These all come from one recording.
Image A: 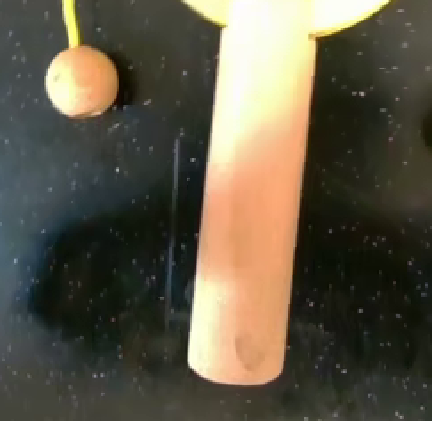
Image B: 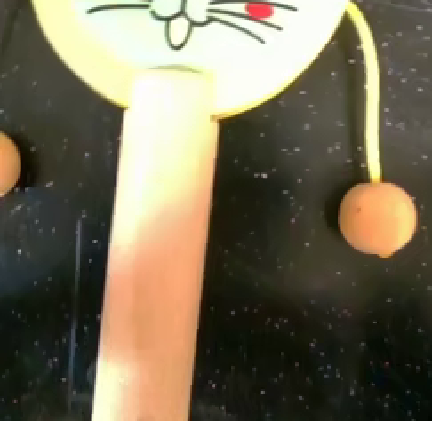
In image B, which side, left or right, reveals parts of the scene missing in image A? Right.
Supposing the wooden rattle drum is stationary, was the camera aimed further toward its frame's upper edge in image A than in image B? No.
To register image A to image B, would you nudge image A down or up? Down.
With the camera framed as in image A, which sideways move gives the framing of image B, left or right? Right.
